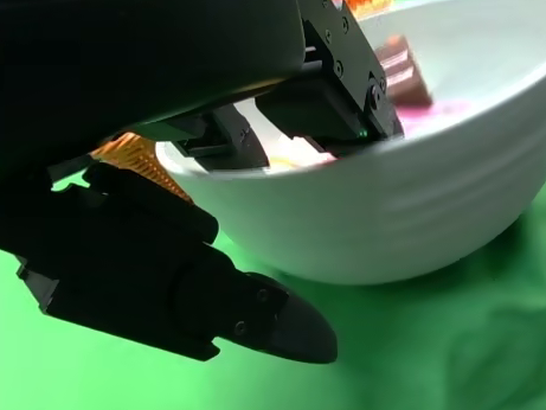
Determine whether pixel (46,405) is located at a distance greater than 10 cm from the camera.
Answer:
yes
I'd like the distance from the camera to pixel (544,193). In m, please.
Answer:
about 0.225 m
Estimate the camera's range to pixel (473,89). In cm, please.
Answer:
about 25.8 cm
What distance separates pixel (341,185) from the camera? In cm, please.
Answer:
about 14.8 cm
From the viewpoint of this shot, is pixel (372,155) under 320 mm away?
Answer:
yes
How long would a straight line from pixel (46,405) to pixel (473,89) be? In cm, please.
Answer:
about 28.9 cm
